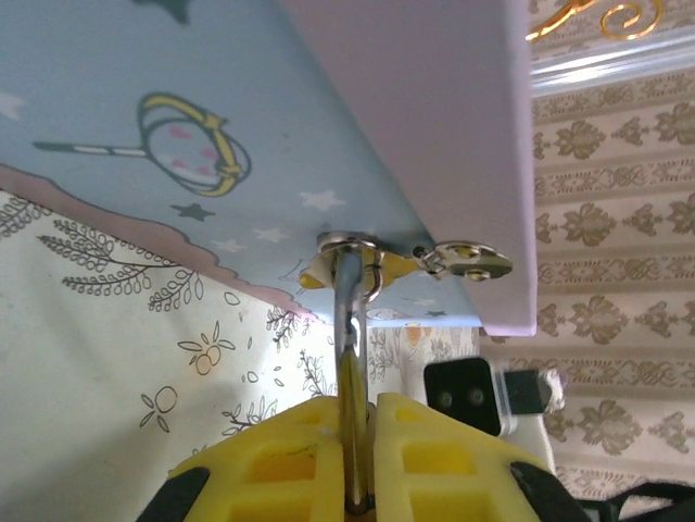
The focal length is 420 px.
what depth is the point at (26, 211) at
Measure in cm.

The depth is 6.7 centimetres.

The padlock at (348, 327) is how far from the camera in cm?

It's 6.8 centimetres away.

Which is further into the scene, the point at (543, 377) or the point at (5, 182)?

The farther one is the point at (543, 377).

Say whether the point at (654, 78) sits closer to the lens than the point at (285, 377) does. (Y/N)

N

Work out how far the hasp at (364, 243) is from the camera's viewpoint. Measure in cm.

About 7.3 centimetres from the camera.

